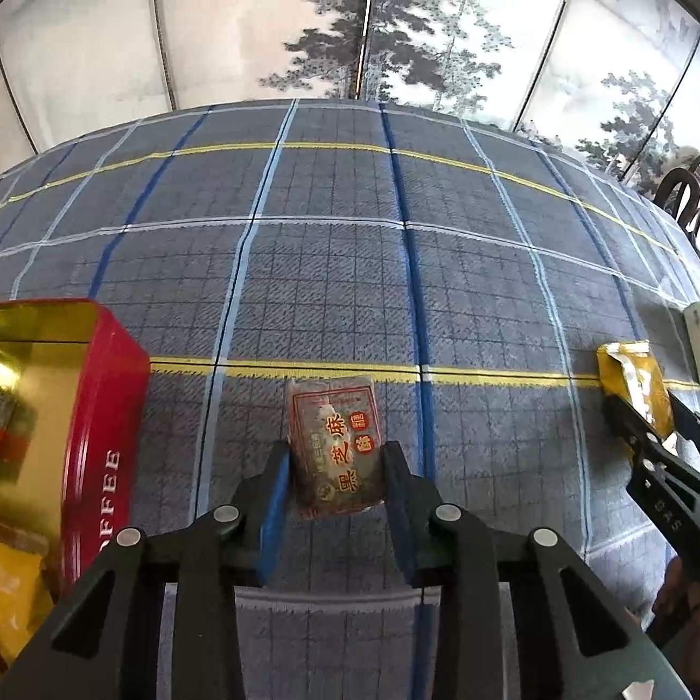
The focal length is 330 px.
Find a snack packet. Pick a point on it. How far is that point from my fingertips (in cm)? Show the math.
Where the fingertips would meet: pixel (337, 452), depth ≈ 13.1 cm
Snack packet: pixel (334, 431), depth ≈ 11.0 cm
Ahead = object depth - fingertip depth = 11.0 - 13.1 = -2.1 cm
Right of the fingertips ≈ -0.1 cm
Down from the fingertips ≈ -1.3 cm
Total distance = √(ahead² + right² + down²) = √((-2.1)² + (-0.1)² + (-1.3)²) = 2.5 cm
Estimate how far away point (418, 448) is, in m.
0.147
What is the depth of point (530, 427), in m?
0.155
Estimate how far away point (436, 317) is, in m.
0.177
